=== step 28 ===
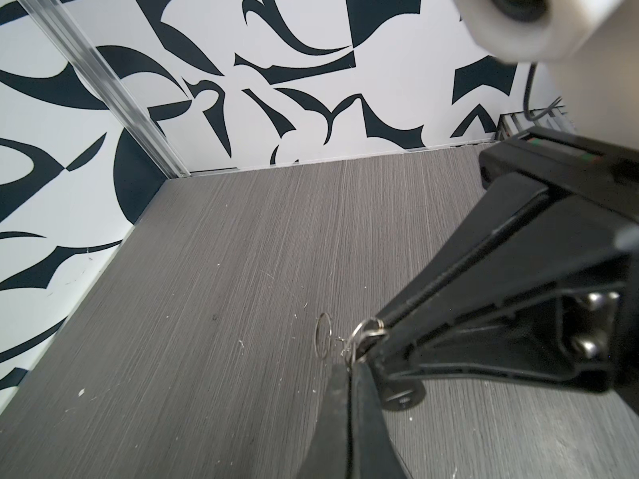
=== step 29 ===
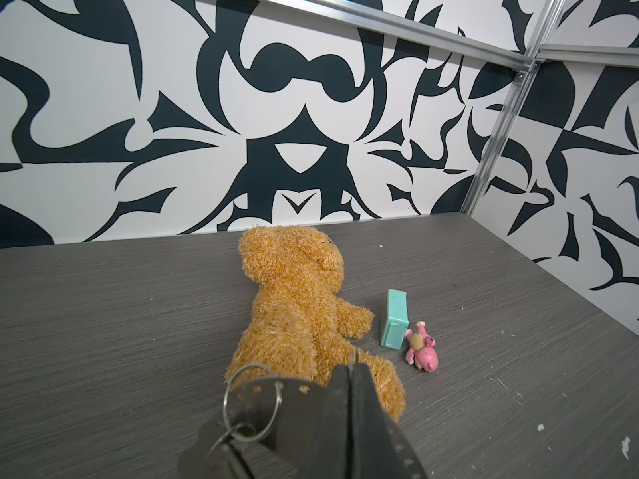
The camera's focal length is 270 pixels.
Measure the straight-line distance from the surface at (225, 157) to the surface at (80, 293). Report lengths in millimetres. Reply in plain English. Best guess: 304 mm.
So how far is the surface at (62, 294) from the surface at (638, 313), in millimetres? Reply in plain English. Around 1061 mm.
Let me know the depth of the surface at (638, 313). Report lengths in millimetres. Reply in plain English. The surface at (638, 313) sits about 512 mm away.
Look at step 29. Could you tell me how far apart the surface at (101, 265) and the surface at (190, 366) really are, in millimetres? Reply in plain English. Best guess: 257 mm.
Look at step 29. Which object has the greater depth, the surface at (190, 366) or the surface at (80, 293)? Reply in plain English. The surface at (80, 293) sits farther back.
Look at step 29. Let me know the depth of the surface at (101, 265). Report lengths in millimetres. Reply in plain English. Maybe 483 mm.
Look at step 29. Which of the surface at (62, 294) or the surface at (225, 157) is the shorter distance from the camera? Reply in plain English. Pretty sure it's the surface at (62, 294).
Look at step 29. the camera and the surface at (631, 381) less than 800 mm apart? yes
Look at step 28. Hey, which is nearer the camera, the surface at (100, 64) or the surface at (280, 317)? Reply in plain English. The surface at (280, 317), by the look of it.
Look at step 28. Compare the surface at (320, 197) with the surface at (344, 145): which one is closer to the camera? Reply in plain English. It's the surface at (320, 197).
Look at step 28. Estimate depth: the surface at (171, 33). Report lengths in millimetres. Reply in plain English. It's about 471 mm away.
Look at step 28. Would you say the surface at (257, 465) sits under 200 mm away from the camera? no
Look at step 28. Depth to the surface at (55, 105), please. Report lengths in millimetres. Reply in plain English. It's about 495 mm away.
